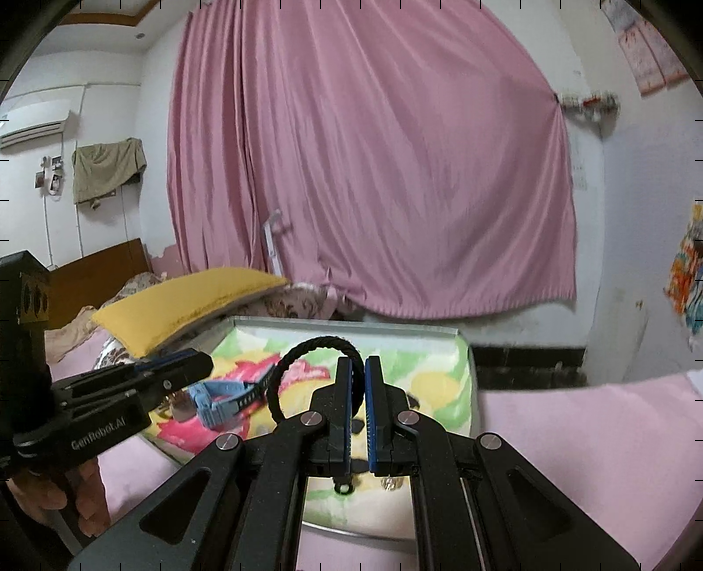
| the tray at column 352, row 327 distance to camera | 1 ft |
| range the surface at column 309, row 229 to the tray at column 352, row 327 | 4 ft |
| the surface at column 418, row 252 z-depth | 4 ft |
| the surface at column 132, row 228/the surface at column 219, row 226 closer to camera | The surface at column 219, row 226 |
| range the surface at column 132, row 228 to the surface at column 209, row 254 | 4 ft |
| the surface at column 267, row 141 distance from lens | 4 ft |
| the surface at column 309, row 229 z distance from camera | 5 ft |
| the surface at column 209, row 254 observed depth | 6 ft |
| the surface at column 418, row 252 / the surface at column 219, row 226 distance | 4 ft |
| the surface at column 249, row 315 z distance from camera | 3 ft |
